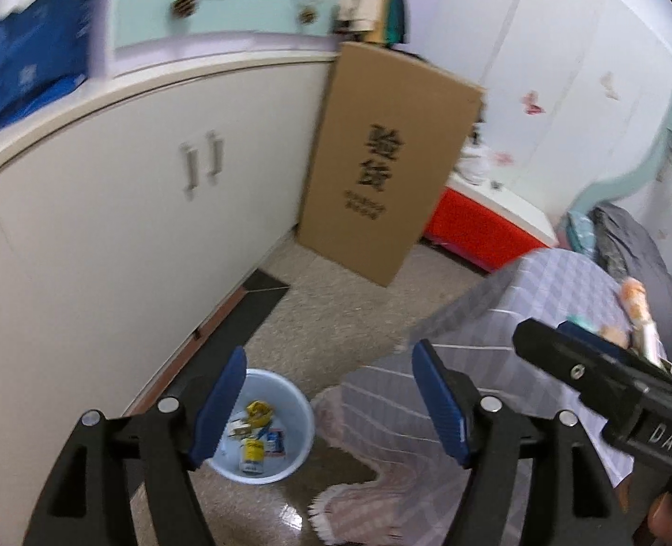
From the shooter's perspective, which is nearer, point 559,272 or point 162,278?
point 559,272

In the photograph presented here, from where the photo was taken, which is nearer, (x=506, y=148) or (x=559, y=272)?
(x=559, y=272)

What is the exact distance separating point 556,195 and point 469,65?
0.833 metres

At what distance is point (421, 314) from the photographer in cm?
113.5

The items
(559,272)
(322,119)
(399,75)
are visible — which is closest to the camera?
(559,272)

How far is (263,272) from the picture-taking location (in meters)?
1.086

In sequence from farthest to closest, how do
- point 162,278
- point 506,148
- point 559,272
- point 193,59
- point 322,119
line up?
point 506,148, point 322,119, point 162,278, point 193,59, point 559,272

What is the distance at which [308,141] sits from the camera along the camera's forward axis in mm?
889

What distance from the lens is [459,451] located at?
0.209ft

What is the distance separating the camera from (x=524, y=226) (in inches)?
44.88

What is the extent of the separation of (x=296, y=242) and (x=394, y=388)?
97.6 centimetres

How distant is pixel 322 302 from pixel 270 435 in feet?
1.710

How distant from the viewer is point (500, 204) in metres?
1.146

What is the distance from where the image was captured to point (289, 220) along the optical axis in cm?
110.3

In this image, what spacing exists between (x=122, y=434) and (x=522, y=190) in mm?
1730

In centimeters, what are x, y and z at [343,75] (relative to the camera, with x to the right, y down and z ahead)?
(2.7, -58.1, 70.7)

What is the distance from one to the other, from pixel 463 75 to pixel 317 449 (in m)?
1.653

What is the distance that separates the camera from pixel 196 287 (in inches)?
27.66

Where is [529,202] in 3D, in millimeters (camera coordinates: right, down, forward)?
(1081, -391, 1323)

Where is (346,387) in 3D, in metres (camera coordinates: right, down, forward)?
(0.018, 0.192, 0.460)

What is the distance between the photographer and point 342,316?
3.416 ft

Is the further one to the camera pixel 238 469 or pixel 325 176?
pixel 325 176

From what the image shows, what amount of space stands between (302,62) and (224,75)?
284mm
